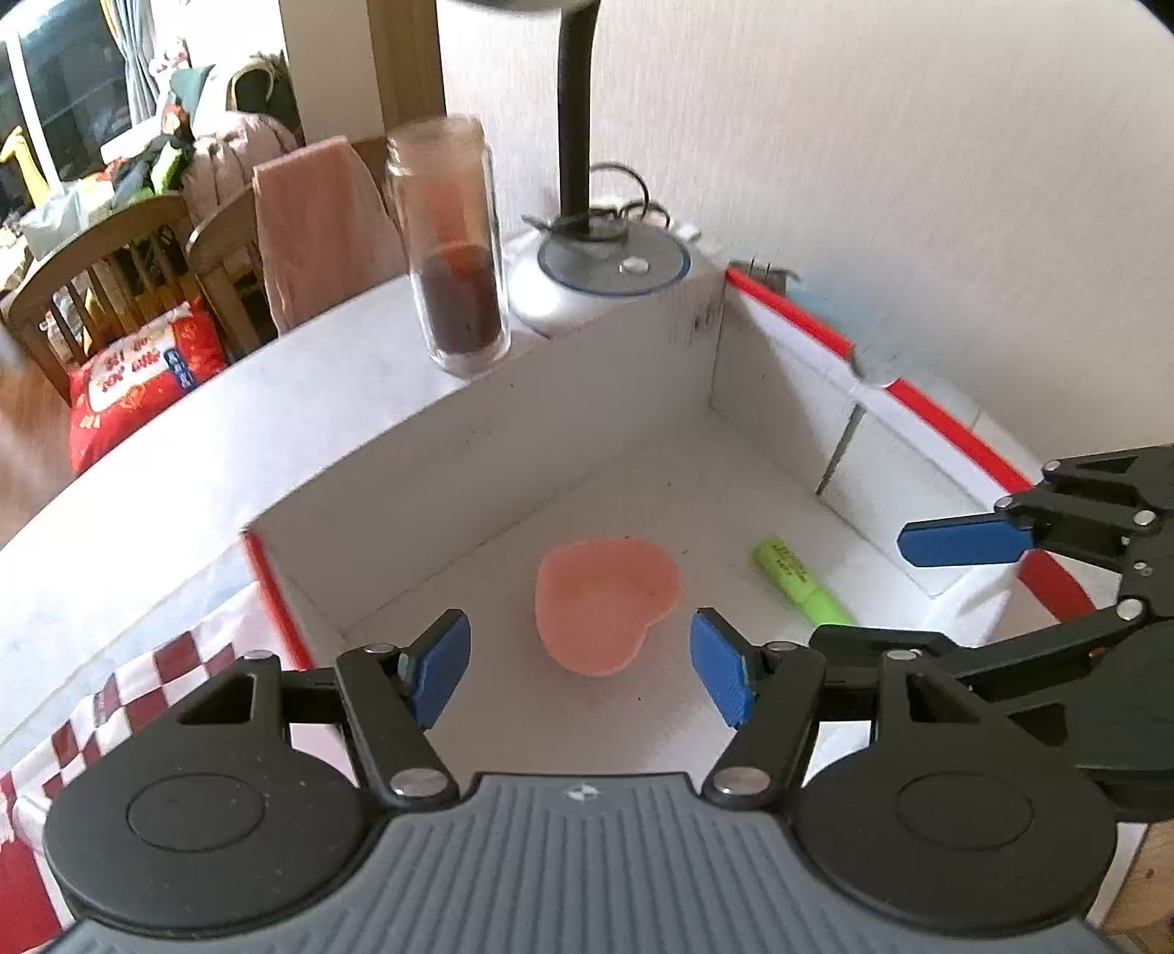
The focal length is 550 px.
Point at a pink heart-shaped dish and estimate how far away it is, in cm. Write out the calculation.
Position in the image: (601, 591)
Edges: (535, 608), (674, 604)
Span in the image = √((674 − 535)² + (608 − 604)²) = 139 px
Actual span ≈ 6.6 cm
Distance = focal length × actual span ÷ span in the image = 550 × 6.6 ÷ 139 = 26.1 cm
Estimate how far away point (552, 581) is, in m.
0.26
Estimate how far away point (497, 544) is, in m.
0.30
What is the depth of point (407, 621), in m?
0.27
